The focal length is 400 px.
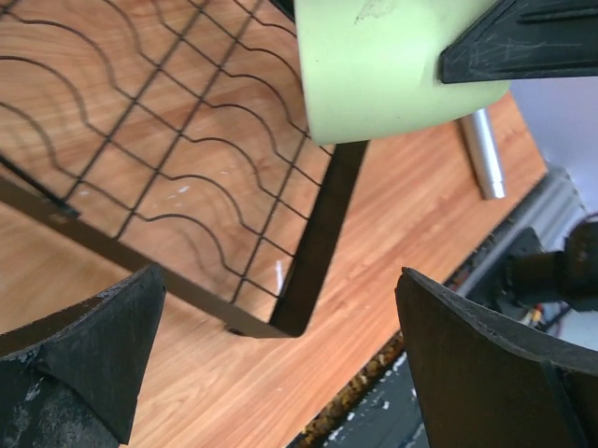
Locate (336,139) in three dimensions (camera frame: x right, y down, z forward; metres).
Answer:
(0.020, -0.045, 0.217)

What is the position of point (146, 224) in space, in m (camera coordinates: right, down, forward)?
(-0.110, 0.000, 0.285)

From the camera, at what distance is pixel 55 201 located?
0.662 ft

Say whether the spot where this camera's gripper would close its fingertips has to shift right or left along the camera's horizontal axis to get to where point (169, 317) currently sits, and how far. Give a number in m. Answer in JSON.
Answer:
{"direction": "left", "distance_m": 0.084}

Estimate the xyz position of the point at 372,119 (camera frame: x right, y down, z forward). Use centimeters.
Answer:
(3.6, -5.2, 20.3)

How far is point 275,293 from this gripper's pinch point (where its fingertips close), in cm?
18.6

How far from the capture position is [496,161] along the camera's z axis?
20.62 inches

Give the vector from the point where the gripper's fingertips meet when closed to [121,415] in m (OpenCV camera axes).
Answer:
(-0.041, 0.033, -0.043)

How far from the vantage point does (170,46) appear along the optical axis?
1.075 feet

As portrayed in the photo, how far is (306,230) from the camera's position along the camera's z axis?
33.8 centimetres

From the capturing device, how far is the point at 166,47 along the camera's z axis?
32.6 centimetres

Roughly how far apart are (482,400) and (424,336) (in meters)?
0.033

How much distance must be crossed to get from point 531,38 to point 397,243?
0.275 metres

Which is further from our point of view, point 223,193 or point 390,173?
point 390,173

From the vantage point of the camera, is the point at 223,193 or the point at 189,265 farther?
the point at 223,193

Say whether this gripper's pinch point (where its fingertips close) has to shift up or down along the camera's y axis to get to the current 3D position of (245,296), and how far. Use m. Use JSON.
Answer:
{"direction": "down", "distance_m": 0.038}

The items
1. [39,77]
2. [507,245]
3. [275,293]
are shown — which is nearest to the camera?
[39,77]

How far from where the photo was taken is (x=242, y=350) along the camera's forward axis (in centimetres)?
30.4

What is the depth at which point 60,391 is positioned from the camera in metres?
0.075

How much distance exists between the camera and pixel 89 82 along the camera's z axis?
284 millimetres

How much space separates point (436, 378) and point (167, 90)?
291mm

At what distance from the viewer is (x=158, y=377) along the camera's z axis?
0.266 m

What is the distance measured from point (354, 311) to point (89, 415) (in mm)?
306

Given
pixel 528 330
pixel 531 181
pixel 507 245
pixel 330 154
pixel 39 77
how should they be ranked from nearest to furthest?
pixel 528 330 < pixel 39 77 < pixel 330 154 < pixel 507 245 < pixel 531 181

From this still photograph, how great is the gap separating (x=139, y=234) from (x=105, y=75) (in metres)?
0.122

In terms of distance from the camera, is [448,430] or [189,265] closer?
[448,430]

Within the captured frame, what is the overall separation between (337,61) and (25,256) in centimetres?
21.4
